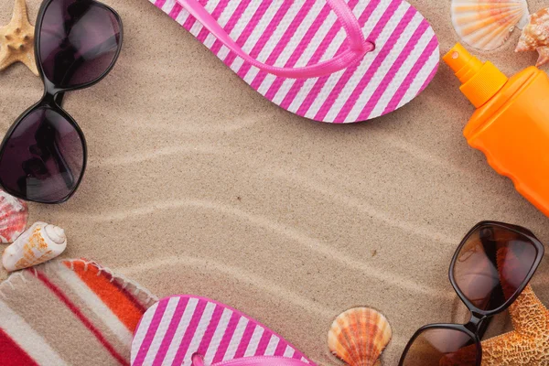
### Say the depth of the orange sunscreen bottle near column 508, row 121. [cm] Roughly is fine.
about 56 cm

### Say the depth of the sunglasses lens near column 493, row 265. [cm] Roughly is fine.
about 59 cm

### Say the depth of the pump nozzle near column 475, row 75. [cm] Roughly is fine.
about 56 cm

### Say the depth of point column 191, row 156. [cm] Roughly is fine.
about 62 cm

### Say the depth of point column 2, row 225. [cm] Roughly is fine.
about 62 cm

### Say the depth of point column 301, row 239. [cm] Roughly is fine.
about 62 cm

